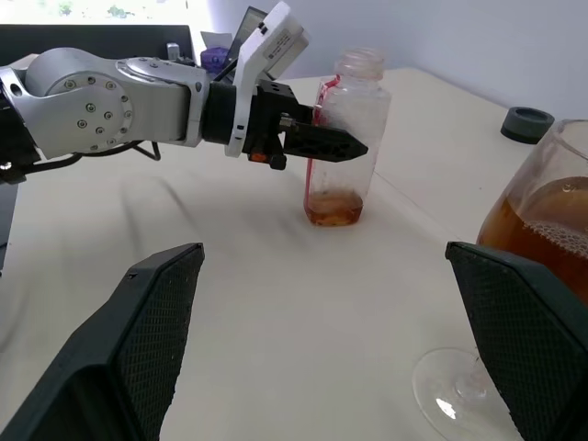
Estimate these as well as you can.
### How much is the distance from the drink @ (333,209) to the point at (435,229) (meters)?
0.12

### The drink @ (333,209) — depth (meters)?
0.36

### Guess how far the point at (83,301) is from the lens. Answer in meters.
0.28

